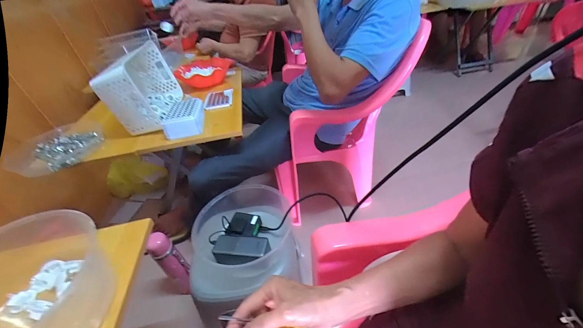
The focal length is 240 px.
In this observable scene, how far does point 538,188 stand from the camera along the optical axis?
0.597 ft

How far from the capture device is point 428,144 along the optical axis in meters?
0.279

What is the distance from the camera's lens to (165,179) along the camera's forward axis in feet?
3.935

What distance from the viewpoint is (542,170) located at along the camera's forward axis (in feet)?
0.594

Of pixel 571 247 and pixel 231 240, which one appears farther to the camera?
pixel 231 240

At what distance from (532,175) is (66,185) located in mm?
1641

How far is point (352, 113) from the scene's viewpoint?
729 mm

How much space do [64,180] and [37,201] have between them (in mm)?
146

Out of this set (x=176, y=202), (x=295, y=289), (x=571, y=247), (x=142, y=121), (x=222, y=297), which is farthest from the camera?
(x=176, y=202)

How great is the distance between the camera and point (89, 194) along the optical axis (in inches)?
50.57

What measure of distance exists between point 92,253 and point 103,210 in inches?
47.82

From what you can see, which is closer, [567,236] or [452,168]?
[567,236]

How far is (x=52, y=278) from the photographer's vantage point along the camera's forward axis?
0.391 m

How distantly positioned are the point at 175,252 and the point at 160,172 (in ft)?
1.870

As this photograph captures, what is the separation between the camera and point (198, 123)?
700 mm

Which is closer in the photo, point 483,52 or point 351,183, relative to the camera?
point 351,183

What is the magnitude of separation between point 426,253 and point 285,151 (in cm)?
53.7

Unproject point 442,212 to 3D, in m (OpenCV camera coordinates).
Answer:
(0.258, 0.084, 0.419)

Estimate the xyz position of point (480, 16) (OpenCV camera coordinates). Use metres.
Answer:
(1.579, -1.232, 2.046)

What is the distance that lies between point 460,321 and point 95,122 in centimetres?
102.2

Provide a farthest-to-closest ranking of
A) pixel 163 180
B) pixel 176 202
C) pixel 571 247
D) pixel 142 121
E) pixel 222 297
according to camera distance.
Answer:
pixel 163 180, pixel 176 202, pixel 142 121, pixel 222 297, pixel 571 247

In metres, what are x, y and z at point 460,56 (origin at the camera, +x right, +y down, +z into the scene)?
(1.405, -0.894, 2.036)

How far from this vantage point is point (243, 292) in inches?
21.87
